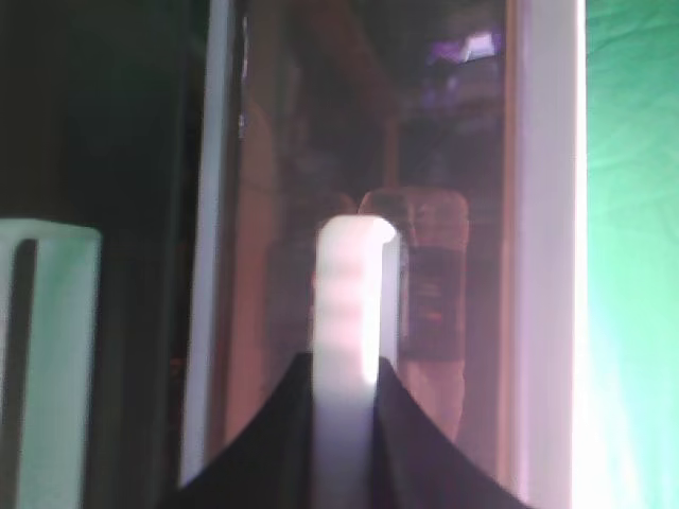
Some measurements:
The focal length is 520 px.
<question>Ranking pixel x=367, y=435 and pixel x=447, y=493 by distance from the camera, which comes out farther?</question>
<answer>pixel x=367, y=435</answer>
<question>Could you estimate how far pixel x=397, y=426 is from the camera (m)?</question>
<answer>about 0.084 metres</answer>
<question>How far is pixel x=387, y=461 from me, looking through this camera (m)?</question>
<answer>about 0.076 metres</answer>
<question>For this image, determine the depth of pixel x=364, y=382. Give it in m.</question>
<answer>about 0.096 metres</answer>
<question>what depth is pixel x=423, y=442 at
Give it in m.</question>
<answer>about 0.079 metres</answer>
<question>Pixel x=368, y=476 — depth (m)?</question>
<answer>about 0.094 metres</answer>
